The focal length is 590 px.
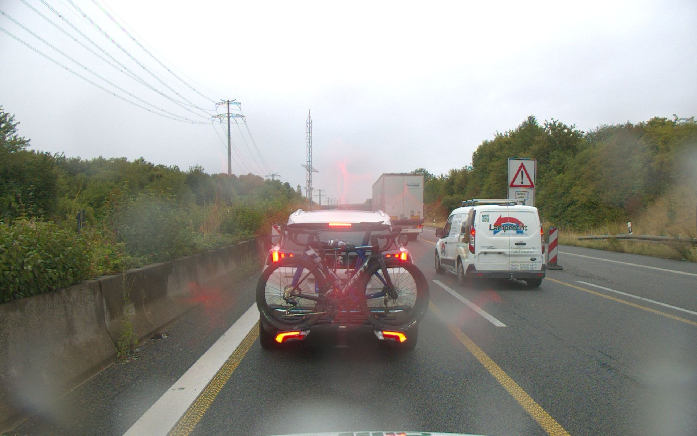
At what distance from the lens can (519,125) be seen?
67.6 m

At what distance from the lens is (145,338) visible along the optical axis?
6.96m

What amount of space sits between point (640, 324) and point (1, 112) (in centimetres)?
4337

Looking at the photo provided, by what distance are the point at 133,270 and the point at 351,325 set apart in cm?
320

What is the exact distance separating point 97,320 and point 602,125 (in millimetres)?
54792

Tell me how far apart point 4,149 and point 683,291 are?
4074 centimetres

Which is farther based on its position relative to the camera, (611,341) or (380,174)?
(380,174)

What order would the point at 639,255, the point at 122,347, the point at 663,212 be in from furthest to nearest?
the point at 663,212, the point at 639,255, the point at 122,347

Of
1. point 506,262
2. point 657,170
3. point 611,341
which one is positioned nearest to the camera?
point 611,341

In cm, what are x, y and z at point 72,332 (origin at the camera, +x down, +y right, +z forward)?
(105, -261, 544)

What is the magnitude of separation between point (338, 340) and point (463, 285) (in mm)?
8066

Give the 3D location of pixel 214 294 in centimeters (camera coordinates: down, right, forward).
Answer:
(134, -247, 1032)

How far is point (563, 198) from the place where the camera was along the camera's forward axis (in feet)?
145

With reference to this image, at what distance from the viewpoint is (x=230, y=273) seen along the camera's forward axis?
41.8ft

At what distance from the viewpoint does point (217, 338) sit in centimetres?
730

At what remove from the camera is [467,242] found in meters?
12.6

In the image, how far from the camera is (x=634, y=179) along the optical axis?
37707 millimetres

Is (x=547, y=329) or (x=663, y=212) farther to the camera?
(x=663, y=212)

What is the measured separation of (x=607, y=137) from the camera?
51611mm

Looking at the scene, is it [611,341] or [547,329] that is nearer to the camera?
[611,341]

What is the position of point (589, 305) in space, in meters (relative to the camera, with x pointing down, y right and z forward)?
(1.51, 4.13, 10.30)

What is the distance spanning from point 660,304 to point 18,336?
32.6 feet

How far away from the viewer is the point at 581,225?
133ft
